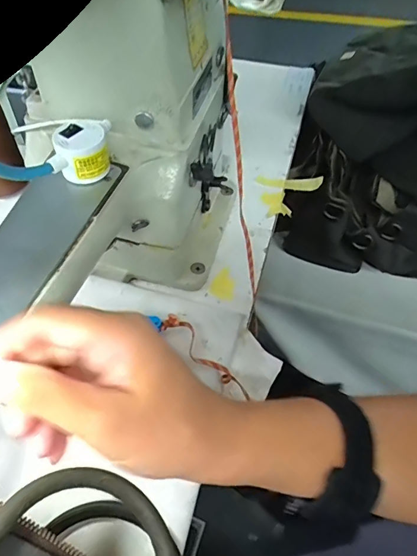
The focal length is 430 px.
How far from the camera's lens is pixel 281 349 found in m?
0.755

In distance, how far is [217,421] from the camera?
0.225 metres

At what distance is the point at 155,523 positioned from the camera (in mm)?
236

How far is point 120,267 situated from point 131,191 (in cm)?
12.9

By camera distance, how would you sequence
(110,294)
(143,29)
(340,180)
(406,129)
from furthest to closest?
(340,180), (406,129), (110,294), (143,29)

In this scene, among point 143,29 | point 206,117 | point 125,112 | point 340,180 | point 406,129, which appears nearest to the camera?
point 143,29

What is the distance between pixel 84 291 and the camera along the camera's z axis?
0.408 metres

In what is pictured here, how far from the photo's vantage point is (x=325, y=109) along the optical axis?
21.62 inches

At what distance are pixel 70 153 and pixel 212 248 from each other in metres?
0.214

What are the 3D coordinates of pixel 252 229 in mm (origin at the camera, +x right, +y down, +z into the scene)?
(51, -56, 494)

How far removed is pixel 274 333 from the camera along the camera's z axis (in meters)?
0.731

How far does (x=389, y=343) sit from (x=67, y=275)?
570mm

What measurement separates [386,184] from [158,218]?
0.367 meters

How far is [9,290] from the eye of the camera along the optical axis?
24.9 centimetres

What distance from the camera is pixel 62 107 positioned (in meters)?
0.327

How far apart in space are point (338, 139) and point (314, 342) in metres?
0.340

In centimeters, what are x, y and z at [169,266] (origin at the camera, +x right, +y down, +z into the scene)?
(-3.9, -1.1, 41.7)

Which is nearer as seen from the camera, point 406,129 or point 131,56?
point 131,56

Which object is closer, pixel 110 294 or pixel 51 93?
pixel 51 93

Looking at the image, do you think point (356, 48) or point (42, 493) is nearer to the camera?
point (42, 493)

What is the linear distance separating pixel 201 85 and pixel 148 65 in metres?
0.074

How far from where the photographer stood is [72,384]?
0.207 meters

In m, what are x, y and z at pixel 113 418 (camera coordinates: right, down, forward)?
(-0.045, 0.066, 0.201)
